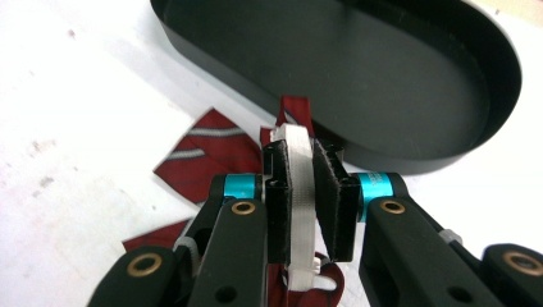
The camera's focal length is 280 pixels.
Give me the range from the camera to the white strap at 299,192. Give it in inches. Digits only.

3.9

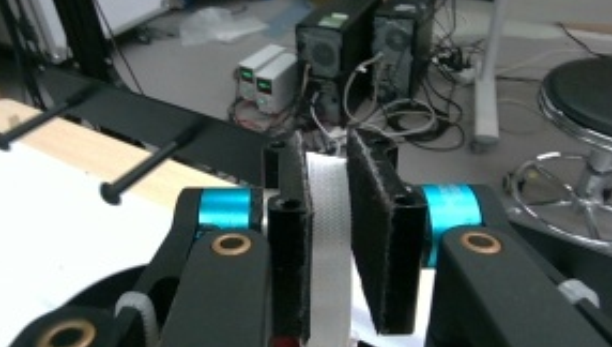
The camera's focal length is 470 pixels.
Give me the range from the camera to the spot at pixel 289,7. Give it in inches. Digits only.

102.9

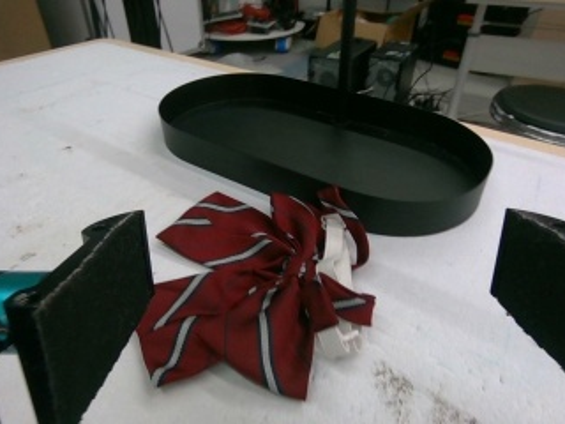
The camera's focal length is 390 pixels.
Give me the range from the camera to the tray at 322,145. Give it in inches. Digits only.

13.8

